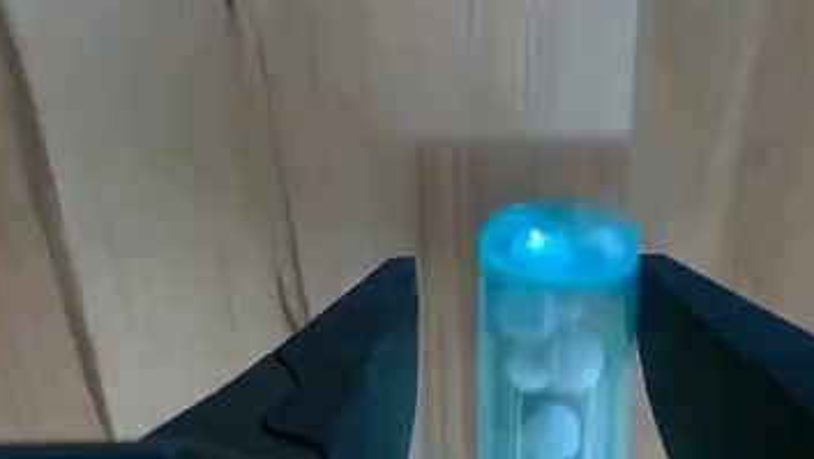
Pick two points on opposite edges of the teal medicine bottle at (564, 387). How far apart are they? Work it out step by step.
True span ≈ 2.3 cm
Endpoints: (478, 386), (628, 389)
Span in the image = √((628 - 478)² + (389 - 386)²) = 150 px
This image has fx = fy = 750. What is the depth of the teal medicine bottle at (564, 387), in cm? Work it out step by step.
Distance from the camera = focal length · true span / span in the image = 750 · 2.3 / 150 = 11.5 cm
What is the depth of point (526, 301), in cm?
10.9
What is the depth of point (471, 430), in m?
0.131
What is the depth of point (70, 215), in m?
0.117
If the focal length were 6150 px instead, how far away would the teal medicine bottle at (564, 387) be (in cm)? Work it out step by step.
Distance from the camera = focal length · true span / span in the image = 6150 · 2.3 / 150 = 94.3 cm
